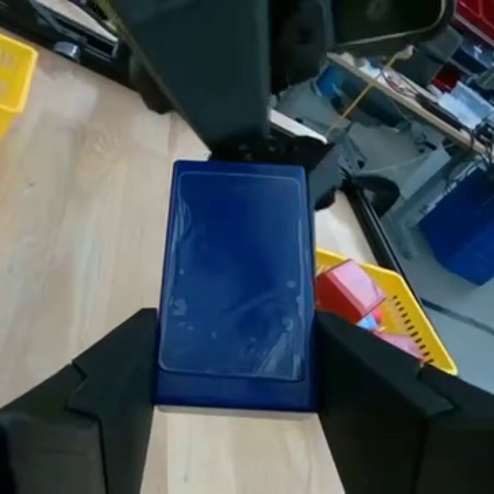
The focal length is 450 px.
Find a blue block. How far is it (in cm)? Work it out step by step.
Position in the image: (236, 306)
Endpoints: (162, 282), (311, 289)
Size in pixels = √((311 - 162)² + (289 - 282)²) = 149 px
Physical size ≈ 3.3 cm
Distance = focal length × physical size / size in pixels = 450 × 3.3 / 149 = 10.0 cm
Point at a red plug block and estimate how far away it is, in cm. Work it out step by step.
Position in the image: (350, 295)
Endpoints: (326, 272), (363, 316)
Size in pixels = √((363 - 326)² + (316 - 272)²) = 57 px
Physical size ≈ 4.2 cm
Distance = focal length × physical size / size in pixels = 450 × 4.2 / 57 = 33.2 cm
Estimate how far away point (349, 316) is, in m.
0.34
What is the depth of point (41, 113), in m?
0.43
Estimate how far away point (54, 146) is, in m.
0.41
